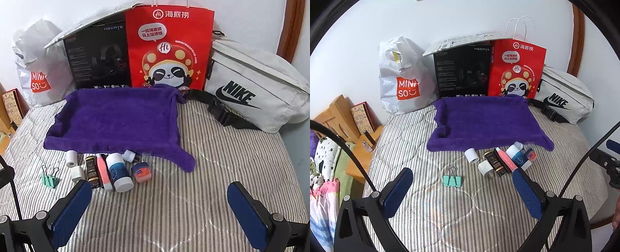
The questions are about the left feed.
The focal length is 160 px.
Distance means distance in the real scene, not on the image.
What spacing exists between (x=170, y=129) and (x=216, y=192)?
0.571ft

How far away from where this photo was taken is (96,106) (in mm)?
469

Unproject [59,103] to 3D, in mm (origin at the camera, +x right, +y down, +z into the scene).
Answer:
(-352, -88, 509)

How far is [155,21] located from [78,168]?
398 millimetres

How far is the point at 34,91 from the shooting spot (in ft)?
1.42

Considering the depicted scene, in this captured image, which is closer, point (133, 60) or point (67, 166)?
point (67, 166)

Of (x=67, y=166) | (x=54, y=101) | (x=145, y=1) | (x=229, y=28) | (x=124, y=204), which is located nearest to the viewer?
(x=124, y=204)

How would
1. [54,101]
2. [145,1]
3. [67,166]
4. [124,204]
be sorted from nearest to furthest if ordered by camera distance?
1. [124,204]
2. [67,166]
3. [145,1]
4. [54,101]

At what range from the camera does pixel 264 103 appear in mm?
341

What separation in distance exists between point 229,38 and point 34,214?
2.440 feet

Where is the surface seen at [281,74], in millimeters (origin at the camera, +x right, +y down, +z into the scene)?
(300, -130, 278)

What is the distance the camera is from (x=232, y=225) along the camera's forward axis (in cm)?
23.0

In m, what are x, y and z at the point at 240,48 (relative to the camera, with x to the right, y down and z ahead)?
(0.223, -0.211, 0.345)

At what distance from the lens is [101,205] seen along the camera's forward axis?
271 millimetres

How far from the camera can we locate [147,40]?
0.39 meters

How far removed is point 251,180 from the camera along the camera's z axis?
29.1cm

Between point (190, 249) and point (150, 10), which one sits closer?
point (190, 249)

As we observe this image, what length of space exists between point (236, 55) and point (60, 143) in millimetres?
502

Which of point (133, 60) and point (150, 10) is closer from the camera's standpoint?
point (150, 10)

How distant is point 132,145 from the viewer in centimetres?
32.8

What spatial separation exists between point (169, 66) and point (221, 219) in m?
0.40

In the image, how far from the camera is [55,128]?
1.229ft

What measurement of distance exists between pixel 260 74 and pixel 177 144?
281mm
